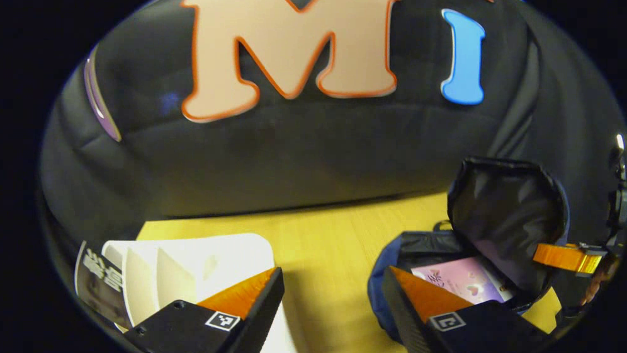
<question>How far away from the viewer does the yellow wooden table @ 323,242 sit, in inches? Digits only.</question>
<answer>17.0</answer>
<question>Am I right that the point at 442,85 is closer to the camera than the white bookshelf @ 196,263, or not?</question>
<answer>no</answer>
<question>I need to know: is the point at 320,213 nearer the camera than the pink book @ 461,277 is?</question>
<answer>no</answer>
